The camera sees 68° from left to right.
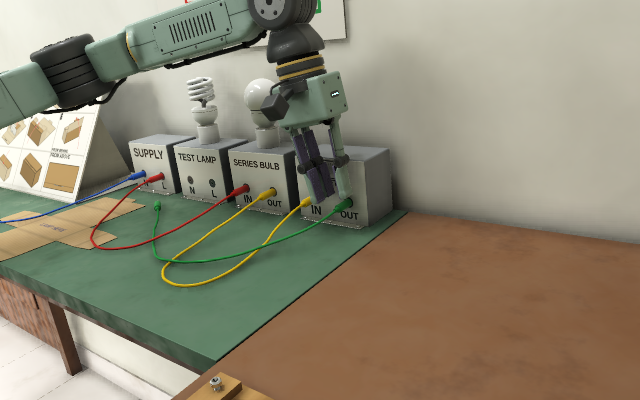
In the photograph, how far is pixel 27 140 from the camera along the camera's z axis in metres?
1.09

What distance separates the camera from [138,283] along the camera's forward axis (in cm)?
59.2

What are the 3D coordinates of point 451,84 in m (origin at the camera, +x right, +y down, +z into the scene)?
(0.177, -0.155, 0.641)

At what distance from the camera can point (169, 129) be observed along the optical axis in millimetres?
1026

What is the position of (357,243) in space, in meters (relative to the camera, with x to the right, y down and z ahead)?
(0.050, 0.058, 0.641)

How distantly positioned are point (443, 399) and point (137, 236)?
545mm

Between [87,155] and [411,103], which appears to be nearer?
[411,103]

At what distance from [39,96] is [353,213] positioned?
18.97 inches

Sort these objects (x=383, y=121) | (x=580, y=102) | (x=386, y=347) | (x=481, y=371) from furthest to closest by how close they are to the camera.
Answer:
(x=383, y=121)
(x=580, y=102)
(x=386, y=347)
(x=481, y=371)

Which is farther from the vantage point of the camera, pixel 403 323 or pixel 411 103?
pixel 411 103

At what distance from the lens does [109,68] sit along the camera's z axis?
0.69 m

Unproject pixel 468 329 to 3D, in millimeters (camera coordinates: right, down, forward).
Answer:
(137, 120, 440)

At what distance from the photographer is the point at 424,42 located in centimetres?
64.4

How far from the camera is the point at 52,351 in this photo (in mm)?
1866

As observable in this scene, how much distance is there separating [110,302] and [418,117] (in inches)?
18.53

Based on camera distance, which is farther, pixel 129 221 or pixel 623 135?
pixel 129 221

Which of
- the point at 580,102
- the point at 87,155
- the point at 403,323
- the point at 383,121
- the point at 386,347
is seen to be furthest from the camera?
the point at 87,155

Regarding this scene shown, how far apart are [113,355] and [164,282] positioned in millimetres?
1200

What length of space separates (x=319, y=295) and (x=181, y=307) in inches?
6.04

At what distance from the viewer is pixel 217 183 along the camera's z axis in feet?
2.79

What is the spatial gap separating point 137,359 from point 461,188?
1238 millimetres

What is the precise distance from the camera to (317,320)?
0.48 meters

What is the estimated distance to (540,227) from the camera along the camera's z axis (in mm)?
635
